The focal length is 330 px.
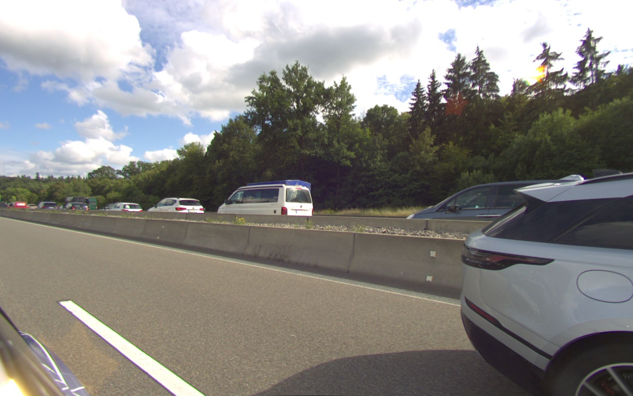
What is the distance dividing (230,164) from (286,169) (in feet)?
58.4

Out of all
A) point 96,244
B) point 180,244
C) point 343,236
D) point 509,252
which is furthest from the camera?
point 96,244

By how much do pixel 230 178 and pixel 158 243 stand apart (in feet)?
199

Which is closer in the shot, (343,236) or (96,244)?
(343,236)

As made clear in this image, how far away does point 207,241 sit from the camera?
34.0ft

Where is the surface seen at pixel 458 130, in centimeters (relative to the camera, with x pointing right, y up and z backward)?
(2442, 1074, -5459)

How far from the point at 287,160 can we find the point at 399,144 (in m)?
22.6

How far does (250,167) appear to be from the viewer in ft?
246

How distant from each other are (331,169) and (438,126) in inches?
832

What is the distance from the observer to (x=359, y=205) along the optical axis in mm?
49667

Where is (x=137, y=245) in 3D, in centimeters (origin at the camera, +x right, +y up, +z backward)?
(-613, -167, -1160)

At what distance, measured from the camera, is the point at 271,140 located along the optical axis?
55.7m

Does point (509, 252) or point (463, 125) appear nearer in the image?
point (509, 252)

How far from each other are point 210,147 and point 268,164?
26802 millimetres

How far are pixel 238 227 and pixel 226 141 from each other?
6337 cm

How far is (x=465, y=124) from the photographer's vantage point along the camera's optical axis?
54121 millimetres

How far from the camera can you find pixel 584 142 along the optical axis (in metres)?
32.4

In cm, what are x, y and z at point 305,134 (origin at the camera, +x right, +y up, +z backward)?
(-108, 984, -5380)

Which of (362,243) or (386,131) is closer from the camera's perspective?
(362,243)

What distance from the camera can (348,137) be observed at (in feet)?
176

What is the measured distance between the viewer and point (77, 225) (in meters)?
19.9

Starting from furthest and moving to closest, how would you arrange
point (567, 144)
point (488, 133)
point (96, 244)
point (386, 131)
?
1. point (386, 131)
2. point (488, 133)
3. point (567, 144)
4. point (96, 244)

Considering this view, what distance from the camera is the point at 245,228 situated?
30.2ft
